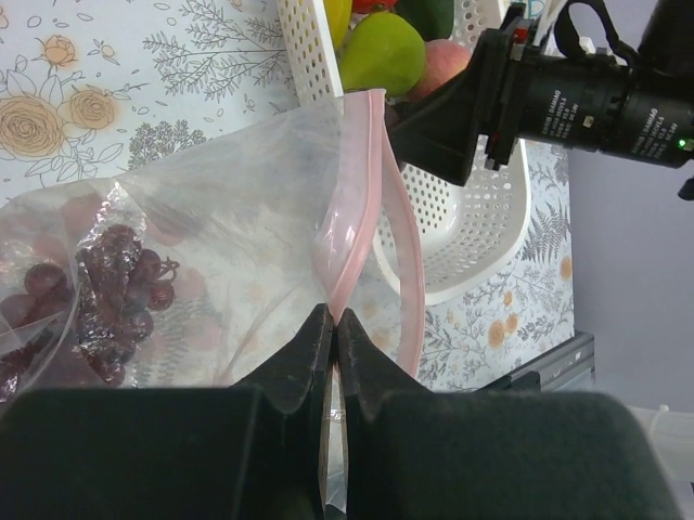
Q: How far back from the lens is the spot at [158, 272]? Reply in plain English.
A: 318 millimeters.
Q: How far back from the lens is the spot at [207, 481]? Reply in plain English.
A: 29 millimeters.
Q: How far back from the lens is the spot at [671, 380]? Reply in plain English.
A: 686 millimeters.
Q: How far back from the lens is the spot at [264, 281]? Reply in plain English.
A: 361 millimeters.
